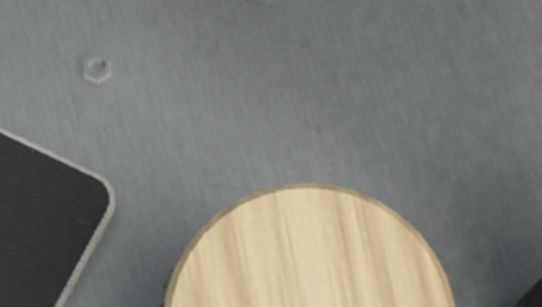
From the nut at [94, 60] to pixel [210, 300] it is 176 mm.
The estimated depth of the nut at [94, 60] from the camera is 463 mm.
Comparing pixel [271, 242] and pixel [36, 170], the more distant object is pixel [36, 170].
